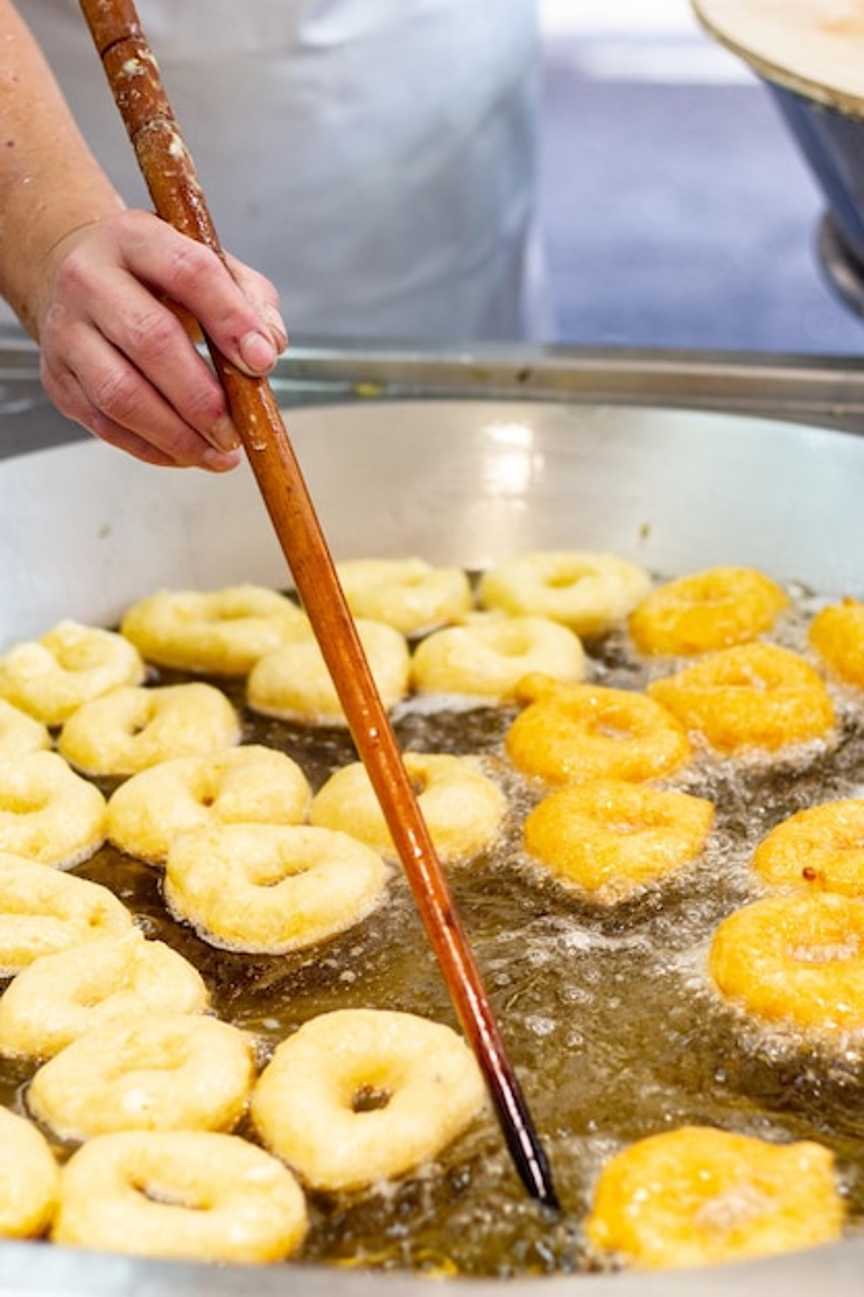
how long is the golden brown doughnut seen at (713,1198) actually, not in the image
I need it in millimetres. 92 millimetres.
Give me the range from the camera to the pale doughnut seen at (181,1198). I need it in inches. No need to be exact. Depth: 37 inches.
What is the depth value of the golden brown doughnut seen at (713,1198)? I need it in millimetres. Looks like 929 millimetres.
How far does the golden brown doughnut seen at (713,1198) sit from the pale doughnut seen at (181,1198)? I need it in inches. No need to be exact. Around 8 inches, point to point.
